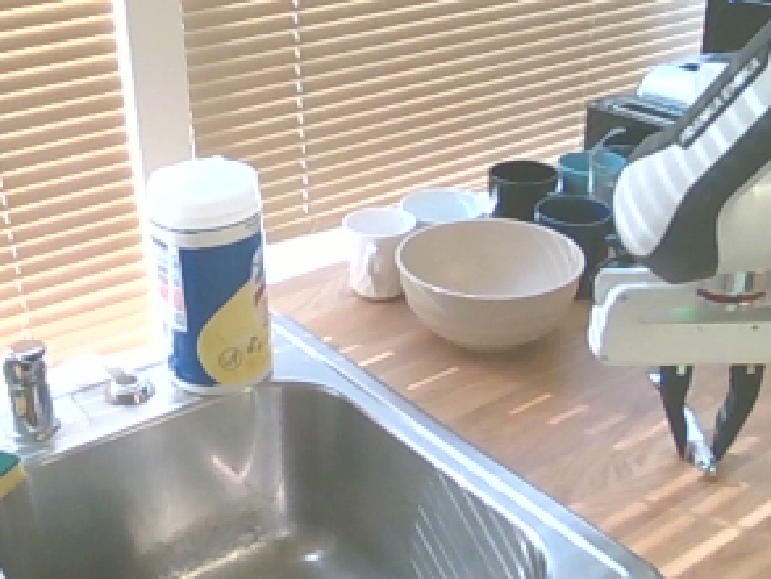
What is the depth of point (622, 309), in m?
0.828
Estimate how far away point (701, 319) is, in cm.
83.0
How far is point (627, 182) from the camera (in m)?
0.694
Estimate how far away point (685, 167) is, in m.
0.642
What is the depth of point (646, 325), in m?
0.832
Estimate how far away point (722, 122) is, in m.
0.608
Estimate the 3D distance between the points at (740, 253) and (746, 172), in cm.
8.7
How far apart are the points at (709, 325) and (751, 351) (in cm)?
4.3
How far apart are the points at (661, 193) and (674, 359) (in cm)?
23.4
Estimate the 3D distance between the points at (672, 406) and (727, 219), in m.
0.272
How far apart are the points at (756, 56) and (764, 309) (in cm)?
31.5
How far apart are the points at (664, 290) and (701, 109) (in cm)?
23.4
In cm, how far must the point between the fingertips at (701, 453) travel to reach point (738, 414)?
5.2
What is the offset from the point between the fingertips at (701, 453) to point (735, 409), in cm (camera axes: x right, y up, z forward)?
1.5, 4.4, -3.2
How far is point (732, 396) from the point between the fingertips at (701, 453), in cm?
6.4
